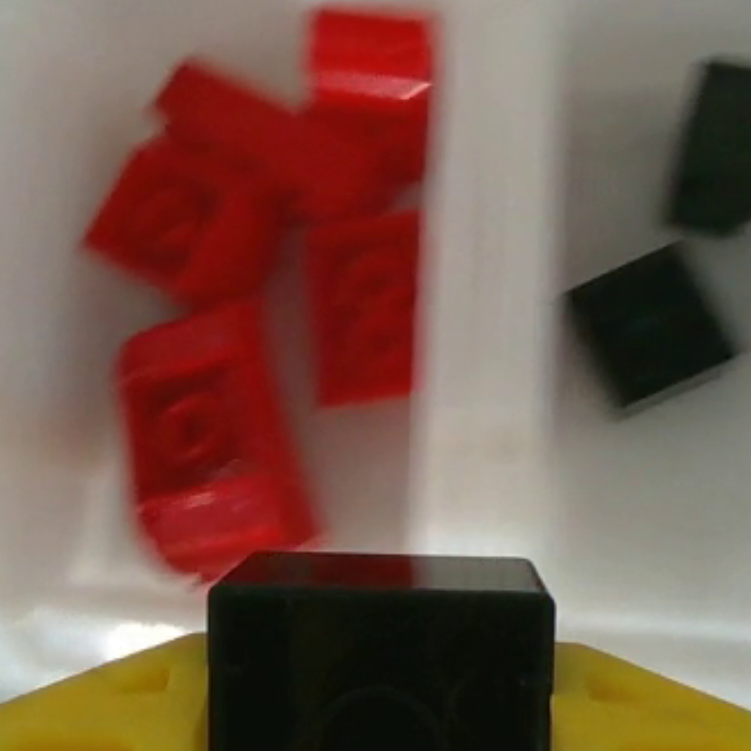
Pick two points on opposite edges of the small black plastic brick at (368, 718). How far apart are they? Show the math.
Real span ≈ 3.0 cm
Edge pixels: (210, 717), (549, 721)
Span in pixels = sqrt((549 - 210)^2 + (721 - 717)^2) = 339 px
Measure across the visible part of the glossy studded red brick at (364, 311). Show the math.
Real span ≈ 4.7 cm
Edge pixels: (364, 220), (364, 401)
Span in pixels = 401 - 220 = 181 px
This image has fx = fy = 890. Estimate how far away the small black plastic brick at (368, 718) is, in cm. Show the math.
Distance = focal length * real span / span in pixels = 890 * 3.0 / 339 = 7.9 cm
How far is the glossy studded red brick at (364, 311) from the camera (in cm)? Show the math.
Distance = focal length * real span / span in pixels = 890 * 4.7 / 181 = 23.1 cm
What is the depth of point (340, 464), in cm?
23.8
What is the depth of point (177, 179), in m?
0.226
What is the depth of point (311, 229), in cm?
23.1
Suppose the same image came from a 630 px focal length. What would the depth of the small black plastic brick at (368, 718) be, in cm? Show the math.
Distance = focal length * real span / span in pixels = 630 * 3.0 / 339 = 5.6 cm
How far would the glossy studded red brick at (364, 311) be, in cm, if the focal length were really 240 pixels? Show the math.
Distance = focal length * real span / span in pixels = 240 * 4.7 / 181 = 6.2 cm
